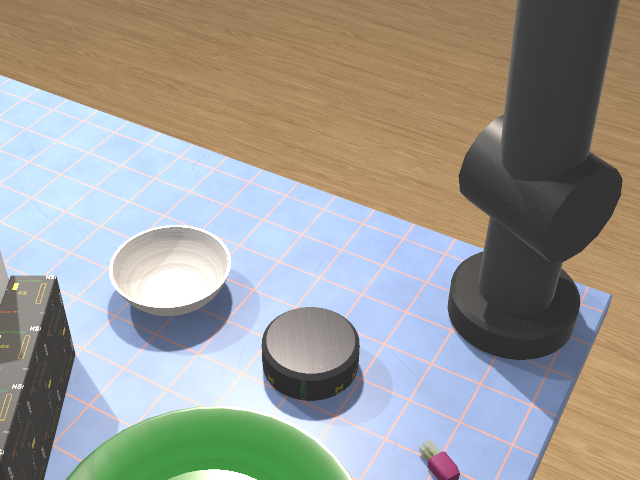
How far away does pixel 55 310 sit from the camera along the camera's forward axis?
75.2 cm

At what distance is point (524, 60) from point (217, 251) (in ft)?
1.189

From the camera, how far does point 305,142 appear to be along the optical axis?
2602mm

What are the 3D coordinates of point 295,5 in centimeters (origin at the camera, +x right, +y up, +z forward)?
(-8.6, 82.2, 321.4)

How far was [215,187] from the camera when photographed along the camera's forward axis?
39.48 inches

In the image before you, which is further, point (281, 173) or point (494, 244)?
point (281, 173)

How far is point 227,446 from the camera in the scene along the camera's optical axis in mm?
737

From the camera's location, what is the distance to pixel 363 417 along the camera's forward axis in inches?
30.46

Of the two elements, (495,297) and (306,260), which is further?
(306,260)

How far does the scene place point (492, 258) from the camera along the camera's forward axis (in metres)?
0.798

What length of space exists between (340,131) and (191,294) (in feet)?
5.965

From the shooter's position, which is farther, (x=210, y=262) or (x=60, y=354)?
(x=210, y=262)

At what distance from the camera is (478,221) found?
2.356 metres

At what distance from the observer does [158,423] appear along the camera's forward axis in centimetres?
74.4

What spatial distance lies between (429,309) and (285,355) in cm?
16.5

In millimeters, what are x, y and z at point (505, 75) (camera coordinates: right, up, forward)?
(585, 518, 2889)

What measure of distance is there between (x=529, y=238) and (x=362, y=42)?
7.831 feet
